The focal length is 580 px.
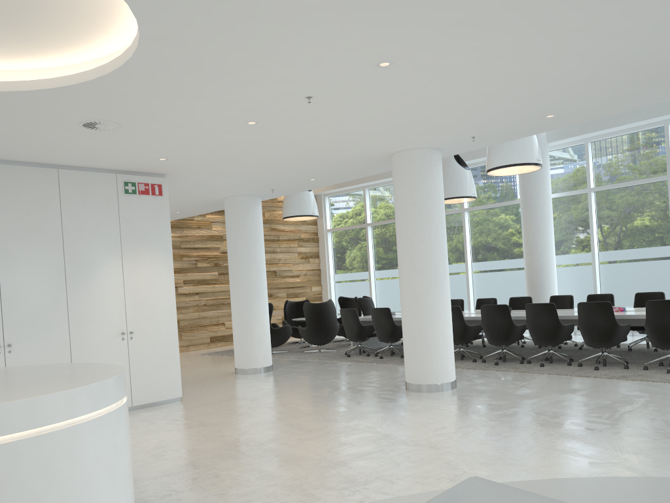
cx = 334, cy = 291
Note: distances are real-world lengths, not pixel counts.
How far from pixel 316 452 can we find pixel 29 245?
4.24 meters

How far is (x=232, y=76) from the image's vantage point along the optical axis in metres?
4.51

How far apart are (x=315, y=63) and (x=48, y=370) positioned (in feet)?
9.47

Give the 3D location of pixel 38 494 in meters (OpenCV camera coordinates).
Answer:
(-1.41, 0.96, 2.76)

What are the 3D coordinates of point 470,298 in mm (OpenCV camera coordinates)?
(3487, 186, 14901)

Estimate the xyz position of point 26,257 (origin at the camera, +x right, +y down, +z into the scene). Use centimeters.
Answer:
(-356, -40, 669)

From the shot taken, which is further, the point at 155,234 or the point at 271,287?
the point at 271,287

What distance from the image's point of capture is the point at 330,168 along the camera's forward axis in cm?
826

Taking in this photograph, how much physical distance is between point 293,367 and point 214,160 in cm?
459

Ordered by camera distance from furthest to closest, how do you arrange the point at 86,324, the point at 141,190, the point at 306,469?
the point at 141,190
the point at 86,324
the point at 306,469

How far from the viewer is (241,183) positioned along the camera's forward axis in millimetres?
8911

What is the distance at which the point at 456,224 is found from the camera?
1524 centimetres

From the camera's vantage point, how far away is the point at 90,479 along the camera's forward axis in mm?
3032

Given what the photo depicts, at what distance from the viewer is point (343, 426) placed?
5.91m

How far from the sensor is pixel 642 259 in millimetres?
12137

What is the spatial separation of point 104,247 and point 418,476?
5028 millimetres

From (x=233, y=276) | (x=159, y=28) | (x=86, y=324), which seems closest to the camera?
(x=159, y=28)

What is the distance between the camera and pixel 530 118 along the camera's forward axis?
20.7ft

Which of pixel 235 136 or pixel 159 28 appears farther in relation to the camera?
pixel 235 136

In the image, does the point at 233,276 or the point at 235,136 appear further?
the point at 233,276

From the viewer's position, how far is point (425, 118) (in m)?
6.04

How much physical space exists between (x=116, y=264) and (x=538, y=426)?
17.5ft

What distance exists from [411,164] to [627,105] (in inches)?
97.8
